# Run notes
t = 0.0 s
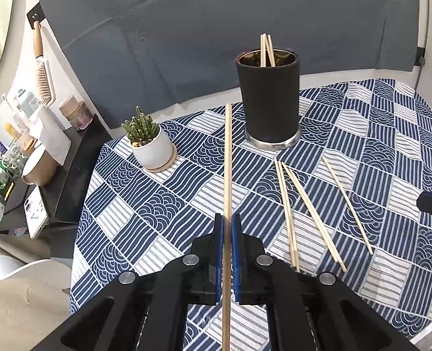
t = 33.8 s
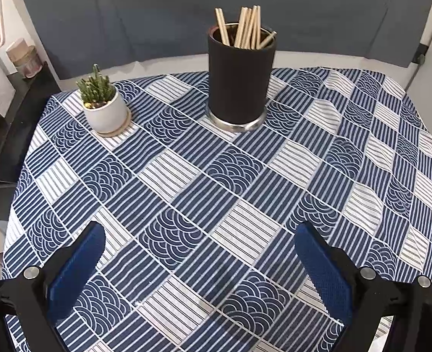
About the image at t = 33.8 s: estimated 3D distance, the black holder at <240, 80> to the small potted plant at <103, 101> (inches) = 9
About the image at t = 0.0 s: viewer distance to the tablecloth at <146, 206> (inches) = 14
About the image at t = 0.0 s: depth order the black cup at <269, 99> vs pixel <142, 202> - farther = pixel <142, 202>
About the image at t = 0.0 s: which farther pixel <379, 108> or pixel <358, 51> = pixel <358, 51>
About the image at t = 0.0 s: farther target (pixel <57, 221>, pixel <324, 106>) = pixel <324, 106>
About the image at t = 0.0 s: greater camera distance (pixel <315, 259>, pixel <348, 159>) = pixel <348, 159>
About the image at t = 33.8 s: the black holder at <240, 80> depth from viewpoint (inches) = 13
